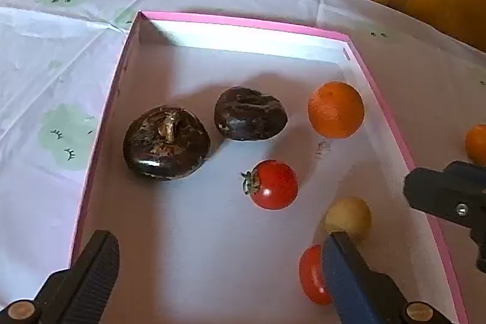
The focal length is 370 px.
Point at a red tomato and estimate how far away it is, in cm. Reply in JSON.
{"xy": [270, 183], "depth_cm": 19.3}
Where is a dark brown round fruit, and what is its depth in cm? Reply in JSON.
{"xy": [166, 142], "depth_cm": 19.8}
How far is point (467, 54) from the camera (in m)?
0.419
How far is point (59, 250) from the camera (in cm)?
17.4
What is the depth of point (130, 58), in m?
0.265
